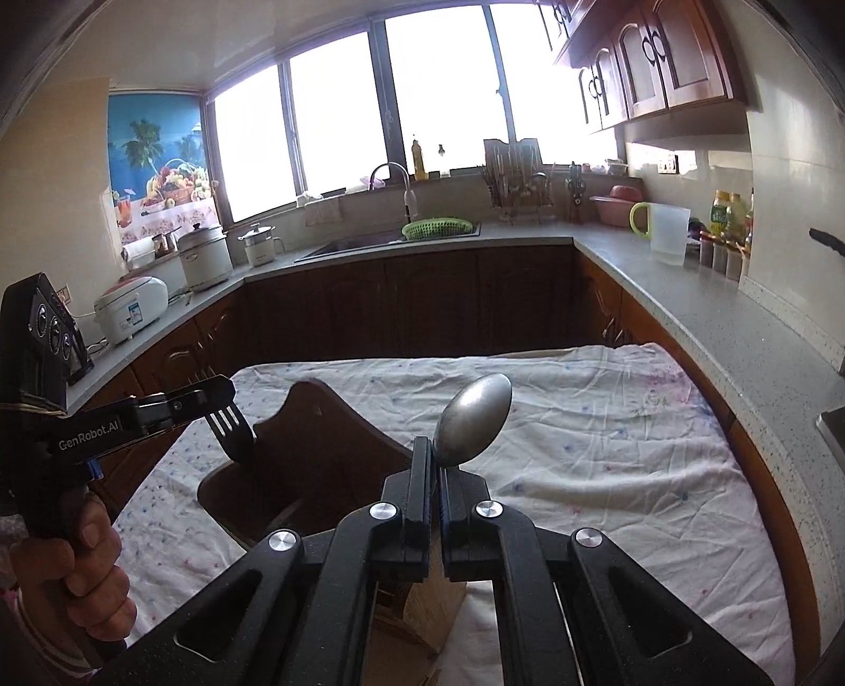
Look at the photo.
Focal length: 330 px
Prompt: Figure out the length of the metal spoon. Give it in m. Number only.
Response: 0.037

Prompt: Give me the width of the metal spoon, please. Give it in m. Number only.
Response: 0.019

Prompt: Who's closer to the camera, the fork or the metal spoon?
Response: metal spoon

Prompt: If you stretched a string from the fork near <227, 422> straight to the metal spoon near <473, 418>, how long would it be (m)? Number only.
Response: 0.133

